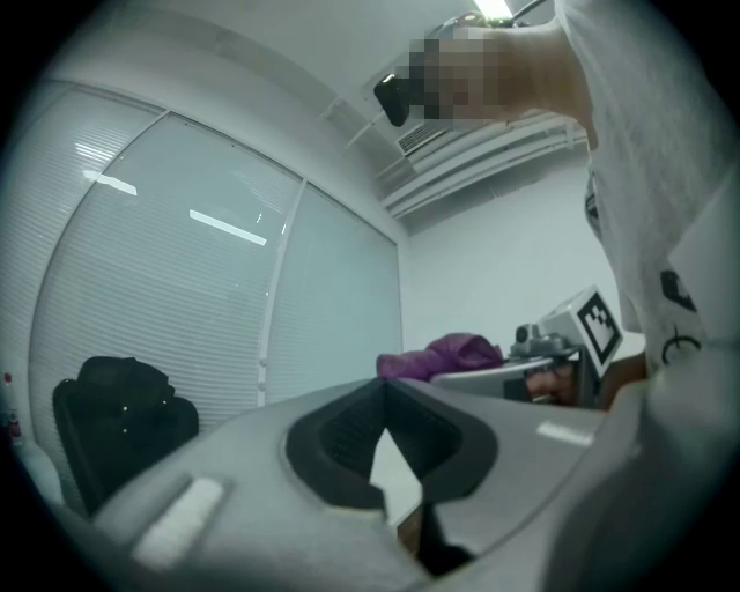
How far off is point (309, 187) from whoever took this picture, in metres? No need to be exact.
About 1.16 metres.

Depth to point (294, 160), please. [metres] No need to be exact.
About 1.08 metres.

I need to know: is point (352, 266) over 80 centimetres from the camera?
Yes.

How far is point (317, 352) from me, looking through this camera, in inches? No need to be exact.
About 37 inches.

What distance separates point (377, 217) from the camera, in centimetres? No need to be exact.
About 170 centimetres.

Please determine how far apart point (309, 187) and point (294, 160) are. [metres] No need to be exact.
About 0.27 metres.

